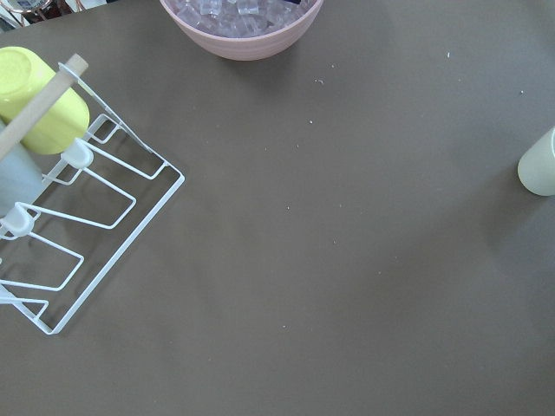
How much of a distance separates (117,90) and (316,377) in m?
0.419

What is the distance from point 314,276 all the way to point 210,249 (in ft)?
0.404

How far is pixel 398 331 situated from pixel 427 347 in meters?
0.035

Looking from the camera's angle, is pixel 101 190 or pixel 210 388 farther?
pixel 101 190

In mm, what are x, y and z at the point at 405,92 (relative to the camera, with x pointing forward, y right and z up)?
(501, 158, 147)

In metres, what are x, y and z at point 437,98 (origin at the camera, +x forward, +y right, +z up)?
(0.498, 0.197, 0.138)

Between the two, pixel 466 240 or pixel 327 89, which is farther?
pixel 327 89

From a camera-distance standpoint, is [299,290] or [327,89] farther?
[327,89]

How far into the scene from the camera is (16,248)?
470 millimetres

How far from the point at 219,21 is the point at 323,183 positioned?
221 mm

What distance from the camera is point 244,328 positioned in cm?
44.5

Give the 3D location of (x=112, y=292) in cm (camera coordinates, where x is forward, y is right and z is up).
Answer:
(45.7, -18.8, -9.3)

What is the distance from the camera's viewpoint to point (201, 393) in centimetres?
43.1

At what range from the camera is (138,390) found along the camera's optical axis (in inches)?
17.06

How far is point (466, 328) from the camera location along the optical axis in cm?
43.9

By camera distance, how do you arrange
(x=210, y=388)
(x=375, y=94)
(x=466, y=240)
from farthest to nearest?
(x=375, y=94) > (x=466, y=240) > (x=210, y=388)

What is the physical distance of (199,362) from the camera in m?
0.438

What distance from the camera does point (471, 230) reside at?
462 mm

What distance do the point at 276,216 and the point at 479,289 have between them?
0.241 meters

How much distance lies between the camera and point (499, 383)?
1.398 feet

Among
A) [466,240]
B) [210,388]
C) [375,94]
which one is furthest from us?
[375,94]

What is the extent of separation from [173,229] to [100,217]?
89 millimetres

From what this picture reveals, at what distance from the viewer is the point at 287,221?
1.540ft
